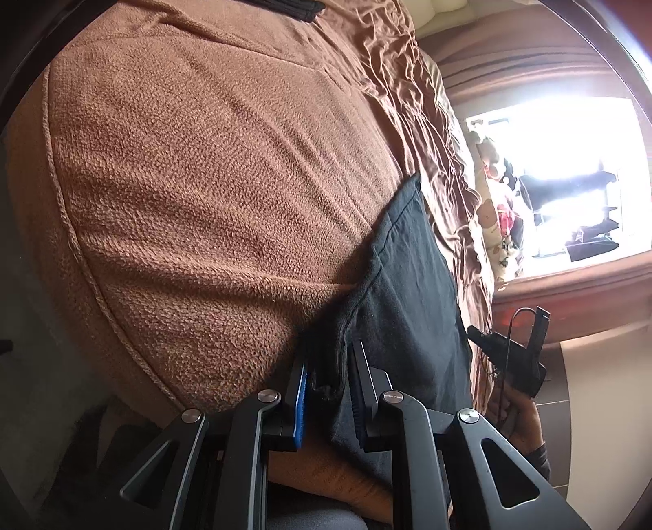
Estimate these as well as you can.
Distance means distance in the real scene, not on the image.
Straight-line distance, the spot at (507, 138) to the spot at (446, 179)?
approx 74.7 inches
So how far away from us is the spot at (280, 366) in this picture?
4.0 inches.
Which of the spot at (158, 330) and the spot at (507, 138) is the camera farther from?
The spot at (507, 138) is more distant.
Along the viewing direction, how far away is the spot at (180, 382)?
Roughly 2.8 inches from the viewpoint.
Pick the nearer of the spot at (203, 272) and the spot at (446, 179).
The spot at (203, 272) is in front.
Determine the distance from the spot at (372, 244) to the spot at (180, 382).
roughly 6.2 inches
